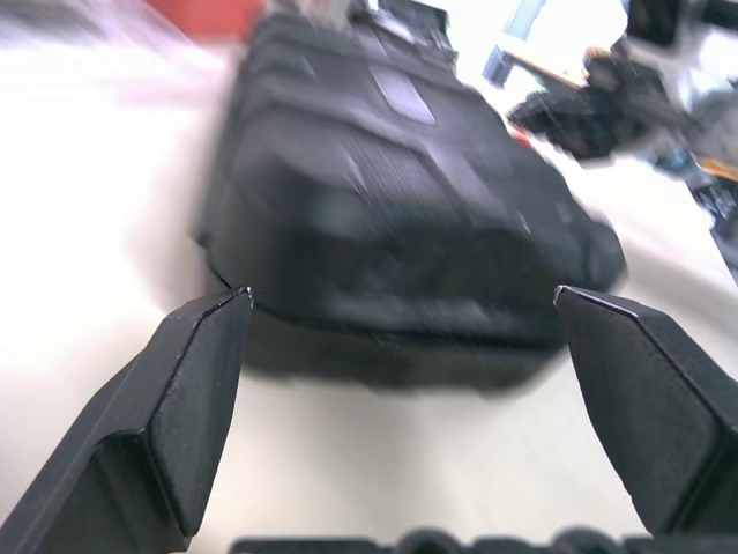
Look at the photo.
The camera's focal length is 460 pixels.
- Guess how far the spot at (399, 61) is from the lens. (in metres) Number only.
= 0.221
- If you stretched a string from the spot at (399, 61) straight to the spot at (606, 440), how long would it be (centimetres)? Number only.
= 19.5
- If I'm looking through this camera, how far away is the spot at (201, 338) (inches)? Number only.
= 2.9
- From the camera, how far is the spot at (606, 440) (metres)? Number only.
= 0.084
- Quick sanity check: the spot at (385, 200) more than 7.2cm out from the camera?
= Yes.
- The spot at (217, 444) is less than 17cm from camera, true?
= Yes.
